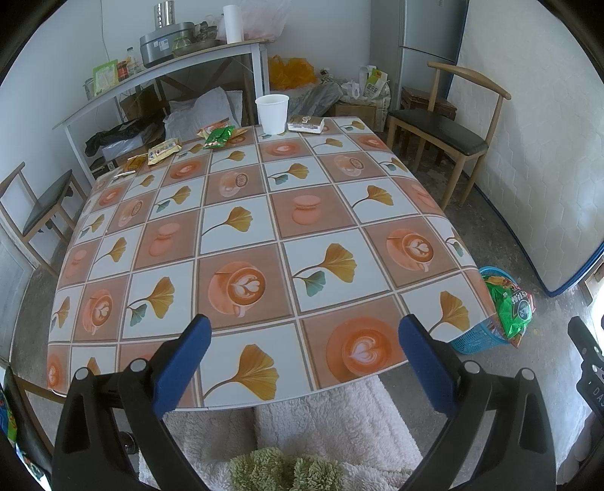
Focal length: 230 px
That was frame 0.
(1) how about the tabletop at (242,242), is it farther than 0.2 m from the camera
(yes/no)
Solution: yes
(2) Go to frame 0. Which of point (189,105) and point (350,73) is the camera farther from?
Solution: point (350,73)
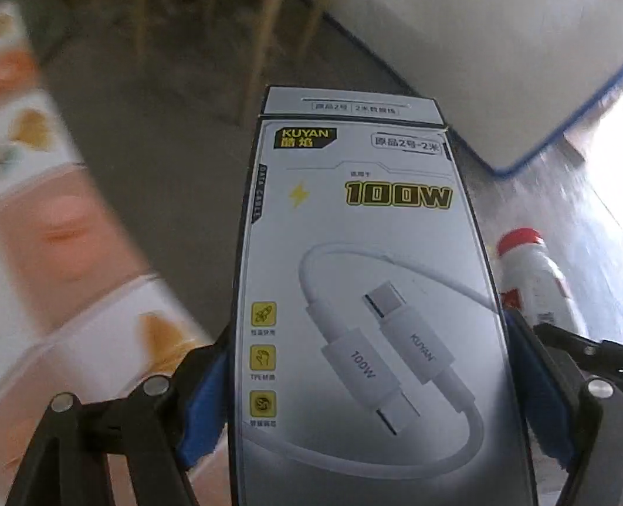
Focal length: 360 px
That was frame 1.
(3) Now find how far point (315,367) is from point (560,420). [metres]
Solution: 0.061 m
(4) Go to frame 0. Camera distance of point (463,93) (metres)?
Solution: 1.054 m
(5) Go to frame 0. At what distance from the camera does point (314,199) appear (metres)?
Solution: 0.313 m
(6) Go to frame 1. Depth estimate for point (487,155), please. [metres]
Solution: 1.013 m
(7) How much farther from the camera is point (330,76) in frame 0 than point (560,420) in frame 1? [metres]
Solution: 1.470 m
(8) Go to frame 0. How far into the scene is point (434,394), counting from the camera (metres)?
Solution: 0.063 m
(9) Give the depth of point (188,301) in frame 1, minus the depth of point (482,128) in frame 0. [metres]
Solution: -0.361 m
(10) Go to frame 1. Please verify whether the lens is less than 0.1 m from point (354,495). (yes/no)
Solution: yes
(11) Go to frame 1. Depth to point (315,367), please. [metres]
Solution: 0.088 m
